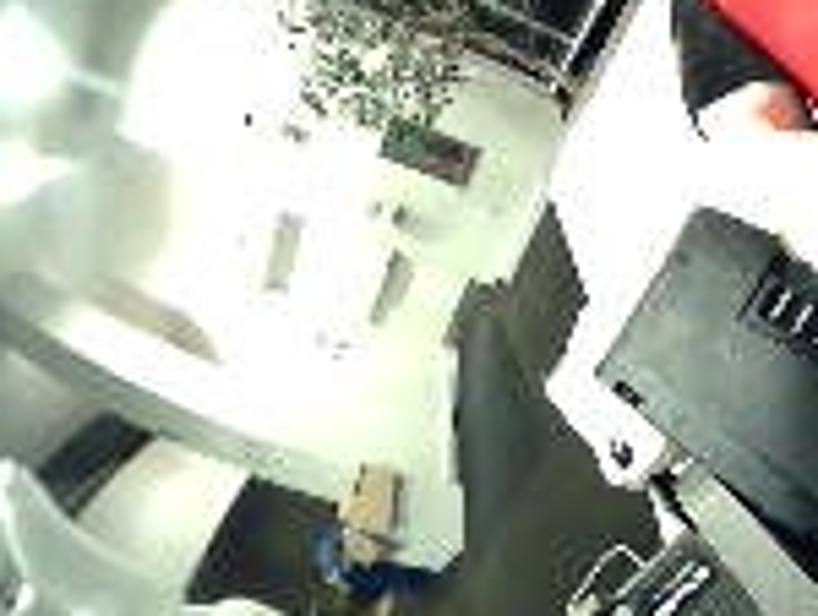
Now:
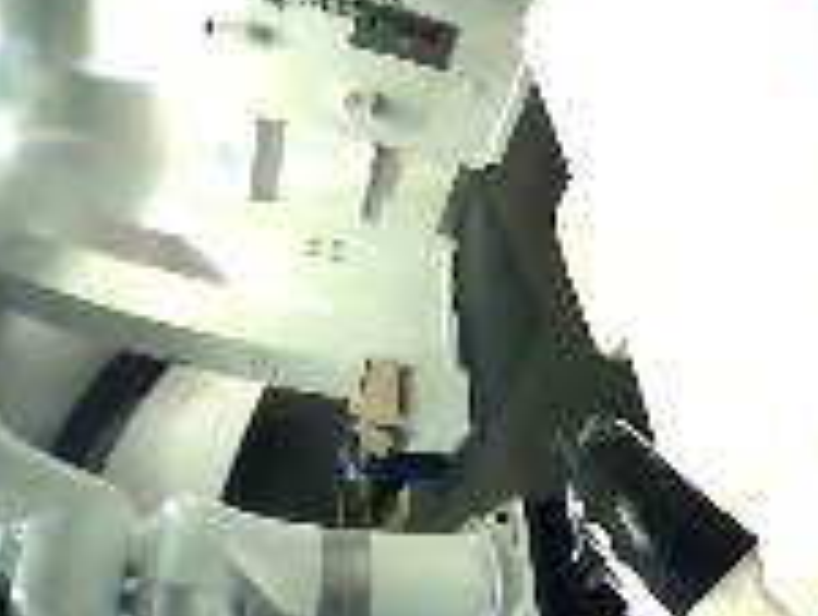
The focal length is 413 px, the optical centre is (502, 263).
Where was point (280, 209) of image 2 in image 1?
[289, 301]
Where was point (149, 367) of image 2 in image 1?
[133, 436]
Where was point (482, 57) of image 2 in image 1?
[501, 180]
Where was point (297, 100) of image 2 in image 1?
[320, 199]
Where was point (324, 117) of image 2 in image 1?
[345, 218]
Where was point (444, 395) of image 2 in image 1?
[437, 510]
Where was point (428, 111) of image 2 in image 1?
[444, 226]
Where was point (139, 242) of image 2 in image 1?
[144, 310]
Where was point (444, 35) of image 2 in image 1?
[467, 154]
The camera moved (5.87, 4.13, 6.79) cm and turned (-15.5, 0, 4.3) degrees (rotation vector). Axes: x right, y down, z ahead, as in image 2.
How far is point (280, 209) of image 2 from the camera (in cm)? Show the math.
In image 1: (289, 301)
Lens distortion: too large to triangulate
Depth by eye ≈ 376.3 cm
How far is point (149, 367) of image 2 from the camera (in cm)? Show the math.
In image 1: (133, 436)
Lens distortion: too large to triangulate
Depth by eye ≈ 399.3 cm
